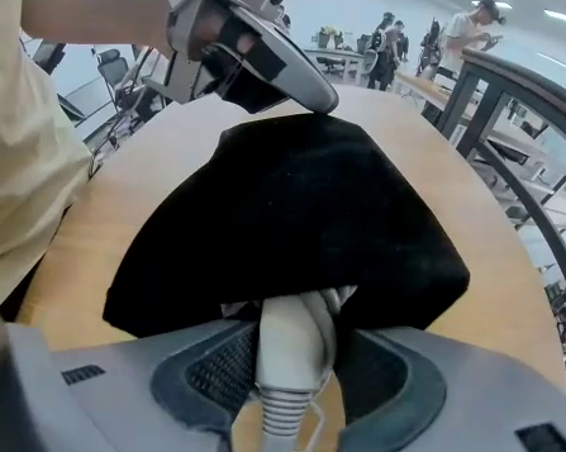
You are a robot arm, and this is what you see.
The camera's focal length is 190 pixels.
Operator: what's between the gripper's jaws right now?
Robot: a white handle-like thing with a ribbed end
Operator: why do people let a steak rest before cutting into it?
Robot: resting helps the meat hold on to more of its juices when you slice it.
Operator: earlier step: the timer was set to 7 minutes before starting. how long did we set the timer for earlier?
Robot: 7 minutes
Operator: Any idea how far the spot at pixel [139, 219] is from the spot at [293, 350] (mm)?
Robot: 245 mm
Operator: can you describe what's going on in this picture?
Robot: a gripper is working at a light wooden table, with a piece of black fabric spread out in front of it and a second grey gripper-like device at the far edge of the fabric. someone in a pale yellow top is on the left. behind the table is a bright room with chairs, more tables and a few people standing around.
